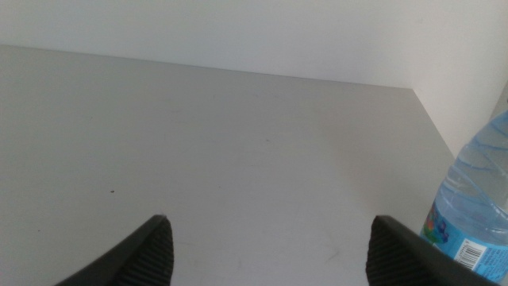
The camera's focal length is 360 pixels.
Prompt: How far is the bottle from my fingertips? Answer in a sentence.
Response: The bottle is 19.0 centimeters away.

